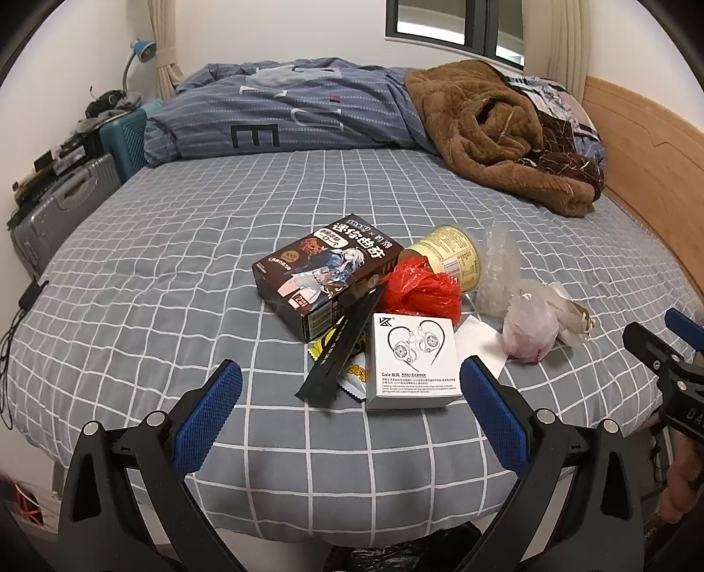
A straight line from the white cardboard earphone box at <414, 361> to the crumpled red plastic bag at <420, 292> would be 64 millimetres long.
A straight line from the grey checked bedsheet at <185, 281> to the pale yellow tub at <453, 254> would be 333 millimetres long.
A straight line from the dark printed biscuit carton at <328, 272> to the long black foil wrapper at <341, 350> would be 87 millimetres long.
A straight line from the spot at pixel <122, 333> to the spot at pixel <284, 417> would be 235 millimetres long.
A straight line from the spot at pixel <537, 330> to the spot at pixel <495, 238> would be 159 millimetres long.
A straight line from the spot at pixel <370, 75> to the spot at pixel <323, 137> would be 290 millimetres long.
